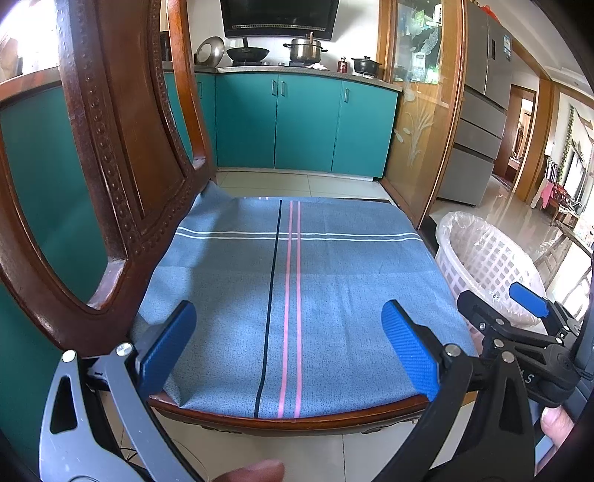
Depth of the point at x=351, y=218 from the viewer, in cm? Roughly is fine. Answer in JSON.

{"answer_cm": 40}

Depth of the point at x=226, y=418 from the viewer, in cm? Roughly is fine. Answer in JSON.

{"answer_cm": 15}

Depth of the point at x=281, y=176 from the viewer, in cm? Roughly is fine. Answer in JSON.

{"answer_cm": 157}

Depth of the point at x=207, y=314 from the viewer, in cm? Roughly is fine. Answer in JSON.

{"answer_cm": 24}

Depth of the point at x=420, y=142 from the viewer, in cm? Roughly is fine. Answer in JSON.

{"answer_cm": 109}

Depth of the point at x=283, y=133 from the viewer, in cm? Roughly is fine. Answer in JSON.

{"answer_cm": 142}

